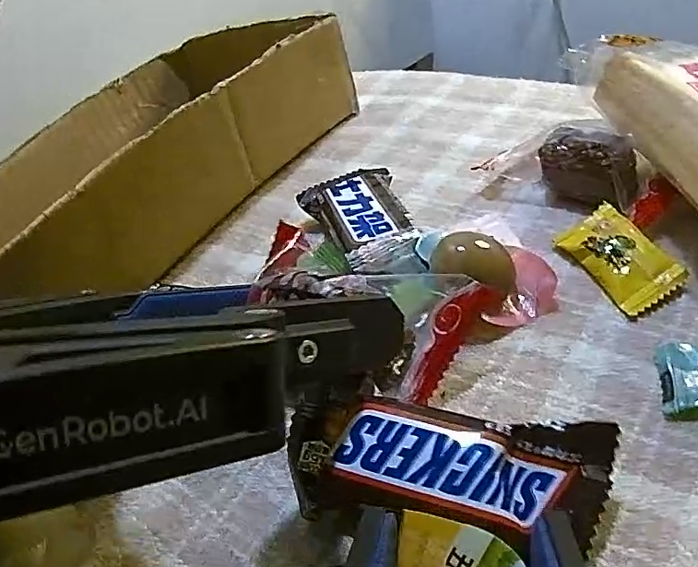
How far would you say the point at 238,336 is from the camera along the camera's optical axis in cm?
8.7

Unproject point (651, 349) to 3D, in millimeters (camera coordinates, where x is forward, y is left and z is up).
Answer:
(156, -92, -18)

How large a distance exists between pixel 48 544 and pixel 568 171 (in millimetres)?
214

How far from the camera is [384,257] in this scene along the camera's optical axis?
193 mm

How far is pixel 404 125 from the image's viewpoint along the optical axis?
0.314 meters

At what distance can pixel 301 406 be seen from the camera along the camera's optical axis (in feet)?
0.481

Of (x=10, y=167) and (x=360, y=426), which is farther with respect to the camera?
(x=10, y=167)

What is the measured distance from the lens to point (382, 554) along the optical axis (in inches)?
3.63

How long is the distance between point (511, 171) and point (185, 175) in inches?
5.83

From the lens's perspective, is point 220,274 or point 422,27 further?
point 422,27

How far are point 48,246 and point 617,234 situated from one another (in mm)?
211

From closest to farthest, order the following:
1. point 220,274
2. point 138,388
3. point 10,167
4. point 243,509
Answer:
point 138,388, point 243,509, point 220,274, point 10,167

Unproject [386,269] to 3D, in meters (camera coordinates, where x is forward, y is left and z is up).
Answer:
(0.191, -0.013, 0.005)

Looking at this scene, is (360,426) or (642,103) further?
(642,103)

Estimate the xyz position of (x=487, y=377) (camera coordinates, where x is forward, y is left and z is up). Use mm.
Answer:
(167, -42, -28)

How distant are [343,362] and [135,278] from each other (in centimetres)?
14.6

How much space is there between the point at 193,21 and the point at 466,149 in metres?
0.360

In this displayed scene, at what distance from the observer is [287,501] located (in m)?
0.150

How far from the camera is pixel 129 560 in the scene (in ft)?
0.485

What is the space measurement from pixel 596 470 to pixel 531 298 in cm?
7.8

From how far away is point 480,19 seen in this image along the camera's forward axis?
73.2cm

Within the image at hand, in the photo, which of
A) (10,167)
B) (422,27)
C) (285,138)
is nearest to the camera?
(285,138)

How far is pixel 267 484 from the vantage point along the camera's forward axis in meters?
0.156
